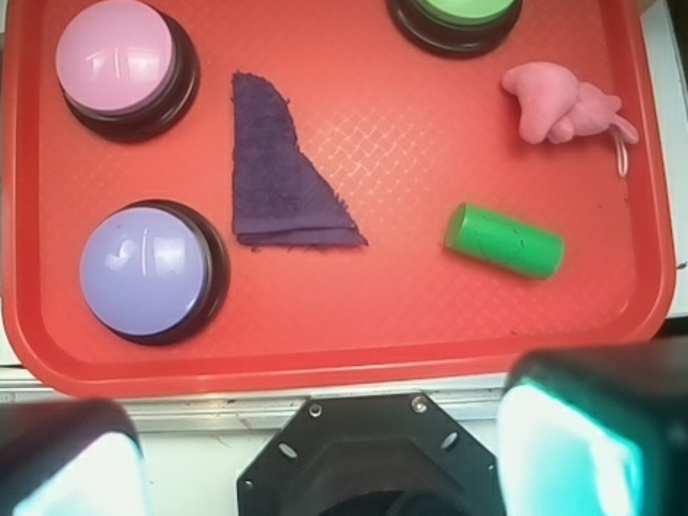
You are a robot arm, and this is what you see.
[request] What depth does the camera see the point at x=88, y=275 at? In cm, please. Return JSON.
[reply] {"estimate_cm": 26.1}
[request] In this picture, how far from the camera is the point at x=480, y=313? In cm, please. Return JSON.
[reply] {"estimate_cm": 30.3}
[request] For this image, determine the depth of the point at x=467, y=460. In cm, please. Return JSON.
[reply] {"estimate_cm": 26.0}
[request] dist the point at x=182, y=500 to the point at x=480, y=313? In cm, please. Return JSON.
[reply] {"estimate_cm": 21.9}
